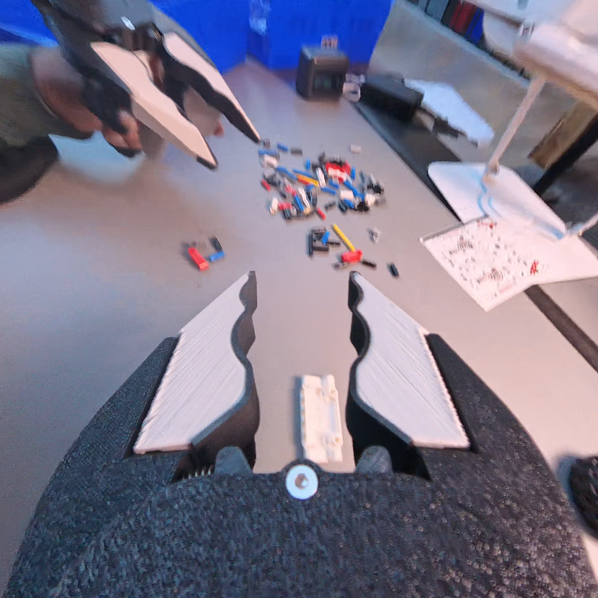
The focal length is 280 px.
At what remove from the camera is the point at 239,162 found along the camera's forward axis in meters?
0.359

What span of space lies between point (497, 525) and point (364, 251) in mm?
278

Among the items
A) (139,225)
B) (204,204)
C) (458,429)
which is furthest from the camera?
(204,204)

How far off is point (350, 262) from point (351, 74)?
507 mm

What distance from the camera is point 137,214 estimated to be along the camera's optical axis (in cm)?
28.6

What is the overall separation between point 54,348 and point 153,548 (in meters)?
0.222

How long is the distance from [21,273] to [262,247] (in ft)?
0.652

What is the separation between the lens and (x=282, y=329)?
0.240 m

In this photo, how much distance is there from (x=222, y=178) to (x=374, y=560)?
1.187 ft

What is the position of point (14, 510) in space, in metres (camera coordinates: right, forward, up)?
(-0.156, 0.155, -0.116)

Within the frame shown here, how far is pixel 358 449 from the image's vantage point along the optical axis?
195 millimetres

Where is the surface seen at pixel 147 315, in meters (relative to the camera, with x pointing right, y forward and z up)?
(-0.123, 0.229, -0.013)

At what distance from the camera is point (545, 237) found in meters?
0.366

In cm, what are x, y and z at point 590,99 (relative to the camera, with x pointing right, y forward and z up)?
(26.8, 25.3, 18.3)

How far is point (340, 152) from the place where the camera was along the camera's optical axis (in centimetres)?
40.9

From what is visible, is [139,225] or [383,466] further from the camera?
[139,225]

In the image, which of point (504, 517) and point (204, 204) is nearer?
point (504, 517)

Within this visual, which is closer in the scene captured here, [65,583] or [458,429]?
[65,583]

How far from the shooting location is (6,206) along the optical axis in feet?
0.870

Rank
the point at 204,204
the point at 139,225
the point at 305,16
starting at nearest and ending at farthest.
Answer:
the point at 139,225
the point at 204,204
the point at 305,16

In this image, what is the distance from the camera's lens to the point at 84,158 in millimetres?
316

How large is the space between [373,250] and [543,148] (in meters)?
2.559

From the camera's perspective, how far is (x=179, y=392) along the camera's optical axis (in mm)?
74
